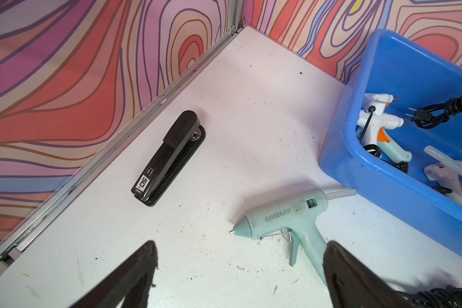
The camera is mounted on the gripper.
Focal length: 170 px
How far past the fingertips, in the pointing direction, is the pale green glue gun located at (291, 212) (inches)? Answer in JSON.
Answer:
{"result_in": 5.4}
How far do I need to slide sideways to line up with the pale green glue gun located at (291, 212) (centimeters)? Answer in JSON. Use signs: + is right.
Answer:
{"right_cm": 8.0}
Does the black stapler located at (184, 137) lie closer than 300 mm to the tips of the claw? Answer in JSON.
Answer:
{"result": true}
